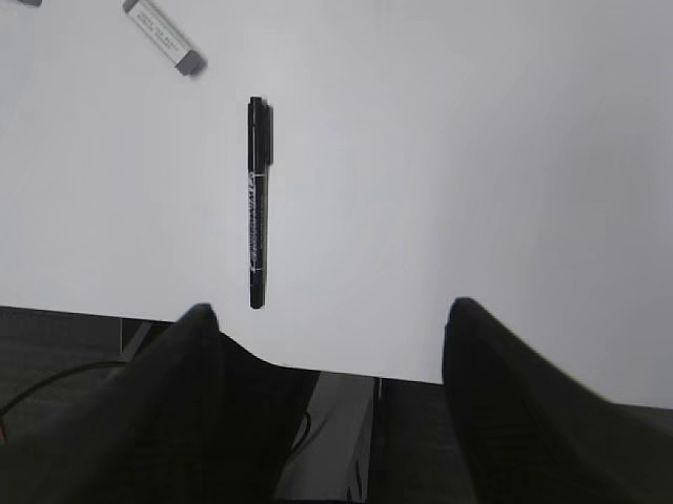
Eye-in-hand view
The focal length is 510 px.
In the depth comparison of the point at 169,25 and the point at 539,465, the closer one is the point at 539,465.
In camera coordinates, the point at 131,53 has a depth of 0.335 metres.
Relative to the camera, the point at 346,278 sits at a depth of 0.338 metres.
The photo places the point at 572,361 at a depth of 0.327 metres.
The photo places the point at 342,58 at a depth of 0.319 metres.
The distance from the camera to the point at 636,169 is 0.306 metres.
